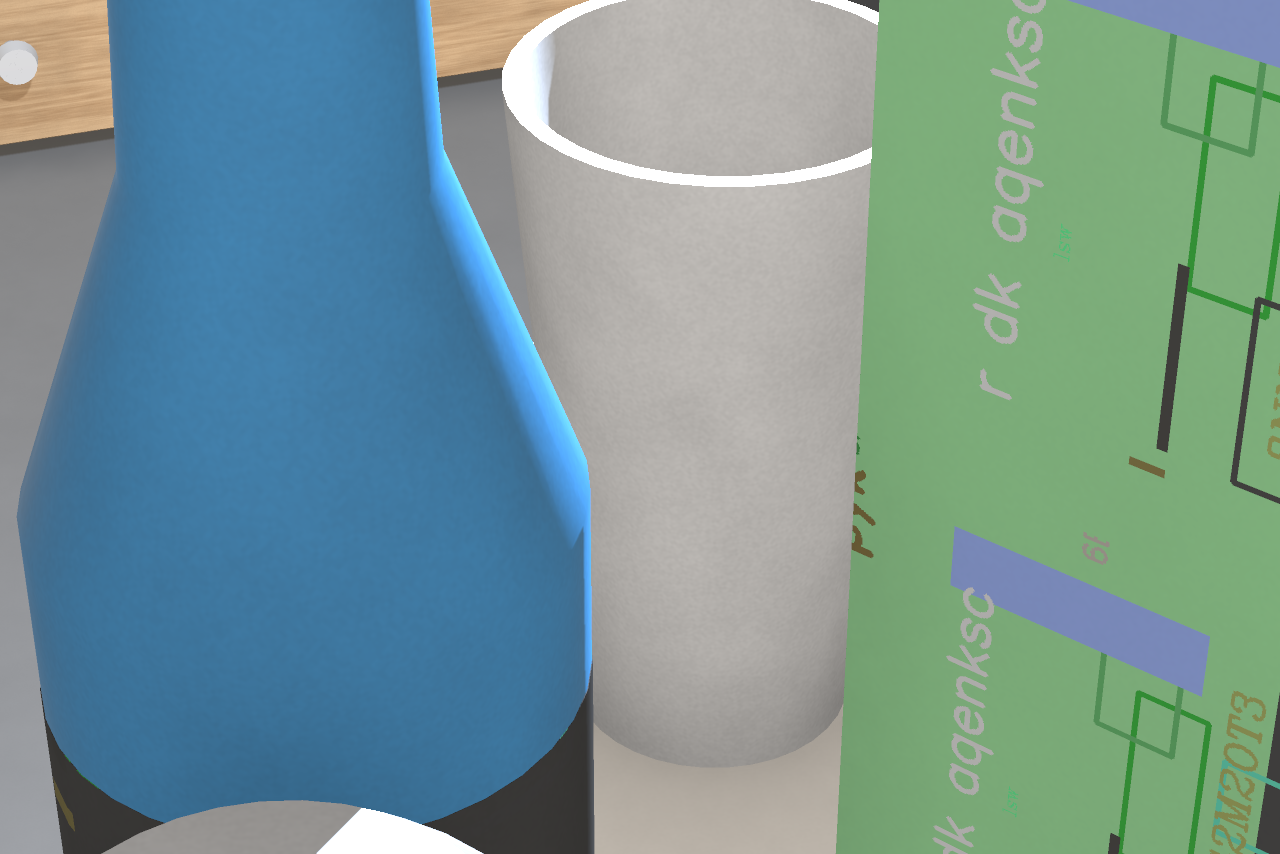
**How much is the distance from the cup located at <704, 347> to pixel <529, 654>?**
13.6 centimeters

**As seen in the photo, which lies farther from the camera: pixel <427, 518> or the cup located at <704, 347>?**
the cup located at <704, 347>

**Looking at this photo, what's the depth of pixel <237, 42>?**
27.0 centimeters

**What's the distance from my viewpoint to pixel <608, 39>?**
46.8 centimeters

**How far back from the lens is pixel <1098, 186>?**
27.4 centimeters

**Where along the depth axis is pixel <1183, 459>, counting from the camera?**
28.2 centimeters

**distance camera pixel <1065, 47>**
27.0 centimeters

